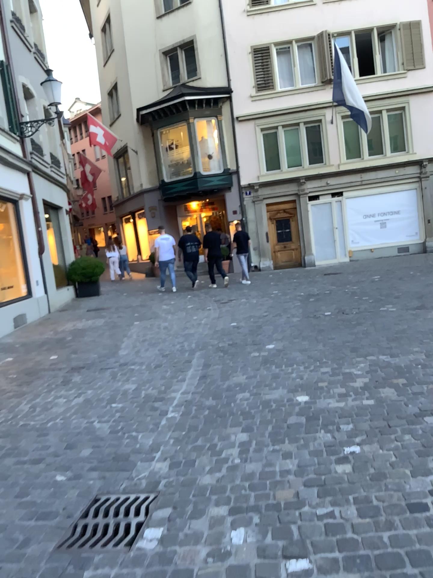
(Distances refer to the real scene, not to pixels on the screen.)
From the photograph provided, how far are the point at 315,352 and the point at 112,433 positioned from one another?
2.26 m

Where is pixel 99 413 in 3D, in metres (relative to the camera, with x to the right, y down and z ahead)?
(-0.92, 1.04, 3.82)

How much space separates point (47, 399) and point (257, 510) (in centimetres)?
266

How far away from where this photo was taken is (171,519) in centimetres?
228

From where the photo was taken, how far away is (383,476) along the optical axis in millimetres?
2348

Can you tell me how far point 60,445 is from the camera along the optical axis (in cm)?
330

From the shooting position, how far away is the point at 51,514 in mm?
2455

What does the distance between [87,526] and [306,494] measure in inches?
42.2

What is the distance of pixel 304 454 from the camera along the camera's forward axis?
2.70 metres

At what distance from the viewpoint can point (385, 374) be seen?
3.83m

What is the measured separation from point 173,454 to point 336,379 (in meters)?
1.57

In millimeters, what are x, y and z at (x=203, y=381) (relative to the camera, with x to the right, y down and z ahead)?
(-114, 900, 4383)

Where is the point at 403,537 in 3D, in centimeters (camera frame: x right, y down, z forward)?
(74, 100, 189)

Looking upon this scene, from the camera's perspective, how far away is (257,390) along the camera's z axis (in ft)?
12.8

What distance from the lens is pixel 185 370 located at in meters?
4.84

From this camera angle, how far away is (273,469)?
2.58 metres
